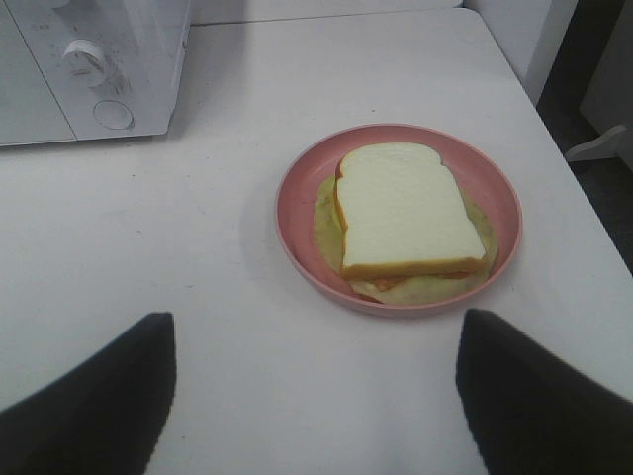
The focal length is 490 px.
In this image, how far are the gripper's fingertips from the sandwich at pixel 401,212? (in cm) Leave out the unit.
28.8
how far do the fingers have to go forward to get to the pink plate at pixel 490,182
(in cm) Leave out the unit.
32.9
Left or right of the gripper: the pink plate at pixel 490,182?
right
